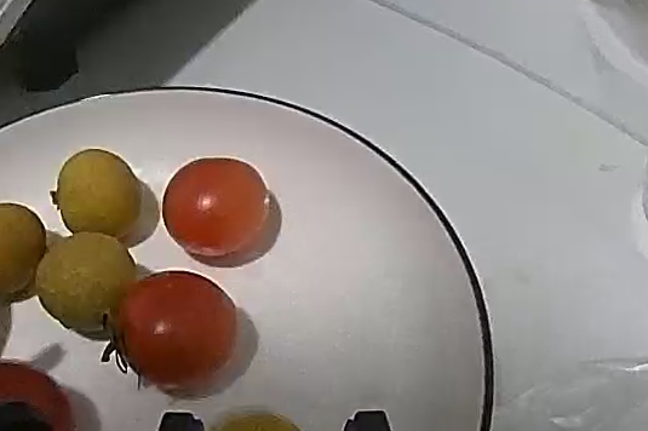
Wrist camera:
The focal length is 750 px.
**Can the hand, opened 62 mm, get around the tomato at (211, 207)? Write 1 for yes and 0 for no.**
1

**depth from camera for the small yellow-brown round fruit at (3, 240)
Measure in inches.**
7.4

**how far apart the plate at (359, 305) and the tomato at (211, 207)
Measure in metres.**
0.045

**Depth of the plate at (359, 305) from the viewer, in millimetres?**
180

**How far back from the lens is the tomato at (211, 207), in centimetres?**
19.0

